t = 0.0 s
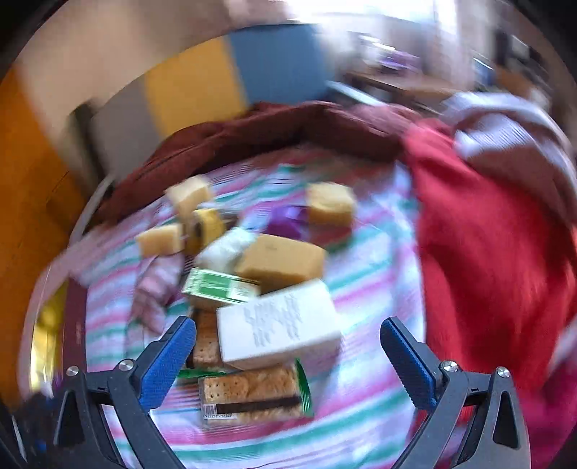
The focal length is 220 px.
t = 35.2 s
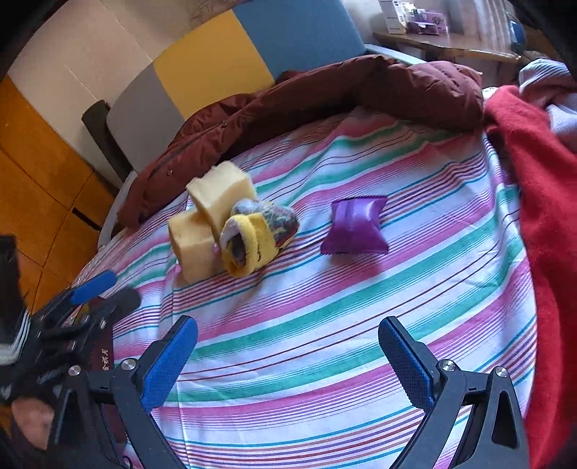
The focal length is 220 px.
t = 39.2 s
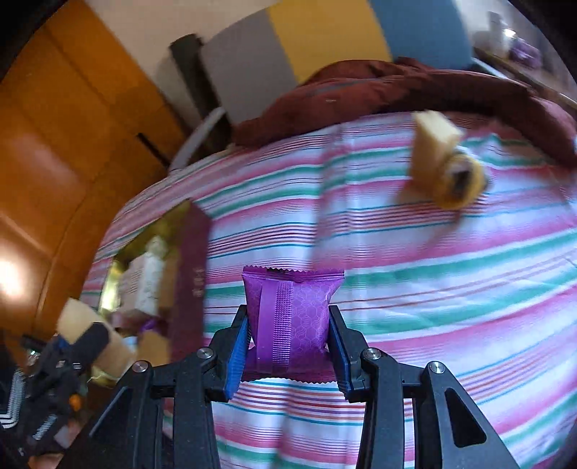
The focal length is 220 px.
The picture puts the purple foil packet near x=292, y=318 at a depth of 4.0 inches.
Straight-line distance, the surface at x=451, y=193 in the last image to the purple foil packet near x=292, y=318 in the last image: 7.5 inches.
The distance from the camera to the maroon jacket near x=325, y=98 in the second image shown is 10.2 inches.
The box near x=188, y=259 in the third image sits 9.7 inches from the camera.
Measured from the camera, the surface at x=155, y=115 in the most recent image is 37.7 inches away.
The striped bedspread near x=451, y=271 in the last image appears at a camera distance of 6.3 inches.
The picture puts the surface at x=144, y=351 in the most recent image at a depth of 7.5 inches.
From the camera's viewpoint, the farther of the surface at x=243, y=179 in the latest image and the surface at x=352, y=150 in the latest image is the surface at x=243, y=179 in the latest image.
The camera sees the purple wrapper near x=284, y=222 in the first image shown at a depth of 10.4 inches.
